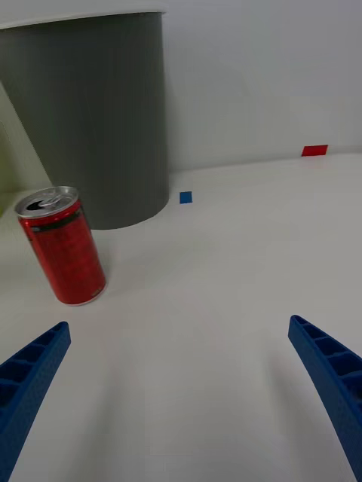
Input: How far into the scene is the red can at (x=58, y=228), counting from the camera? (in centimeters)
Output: 24.0
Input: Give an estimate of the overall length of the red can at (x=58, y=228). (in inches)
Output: 4.4
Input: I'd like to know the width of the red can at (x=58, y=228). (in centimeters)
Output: 4.9
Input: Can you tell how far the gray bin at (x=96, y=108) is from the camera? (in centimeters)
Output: 30.6
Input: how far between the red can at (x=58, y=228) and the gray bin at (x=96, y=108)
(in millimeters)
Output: 146
